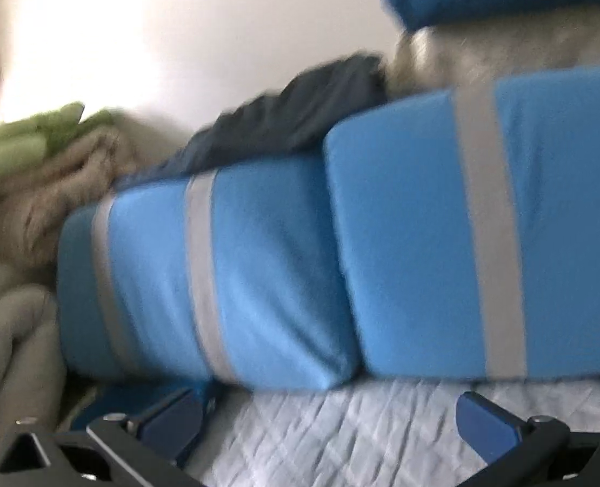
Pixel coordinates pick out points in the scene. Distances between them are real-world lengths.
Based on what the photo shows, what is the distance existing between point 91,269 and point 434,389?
56.3cm

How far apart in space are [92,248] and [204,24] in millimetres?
529

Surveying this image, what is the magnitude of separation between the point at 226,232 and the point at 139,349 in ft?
0.833

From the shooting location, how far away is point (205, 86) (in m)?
0.840

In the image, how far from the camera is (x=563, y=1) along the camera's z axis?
32.3cm

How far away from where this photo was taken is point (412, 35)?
470 millimetres

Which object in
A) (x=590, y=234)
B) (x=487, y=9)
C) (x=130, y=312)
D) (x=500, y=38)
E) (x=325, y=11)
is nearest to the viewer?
(x=590, y=234)

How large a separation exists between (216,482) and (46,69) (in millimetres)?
1279

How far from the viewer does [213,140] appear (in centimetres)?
55.0

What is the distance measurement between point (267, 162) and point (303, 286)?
0.561 ft

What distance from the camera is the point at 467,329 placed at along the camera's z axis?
1.266 ft

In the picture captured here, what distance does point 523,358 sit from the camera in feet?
1.178

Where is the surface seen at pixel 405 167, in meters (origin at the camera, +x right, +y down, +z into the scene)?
(0.109, -0.081, 0.406)

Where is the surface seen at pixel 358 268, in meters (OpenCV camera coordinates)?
(0.066, 0.027, 0.450)

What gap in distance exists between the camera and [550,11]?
0.350 m

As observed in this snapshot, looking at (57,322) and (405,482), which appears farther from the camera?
(57,322)

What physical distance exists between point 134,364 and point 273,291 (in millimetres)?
306

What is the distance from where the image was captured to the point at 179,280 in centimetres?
54.7

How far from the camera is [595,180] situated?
0.301 m

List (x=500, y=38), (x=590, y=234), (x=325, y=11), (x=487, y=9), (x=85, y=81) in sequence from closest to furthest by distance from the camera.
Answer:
(x=590, y=234) → (x=487, y=9) → (x=500, y=38) → (x=325, y=11) → (x=85, y=81)

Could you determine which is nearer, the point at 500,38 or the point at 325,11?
the point at 500,38

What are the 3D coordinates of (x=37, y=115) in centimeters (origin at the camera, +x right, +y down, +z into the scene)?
(-59.4, -30.9, 73.8)
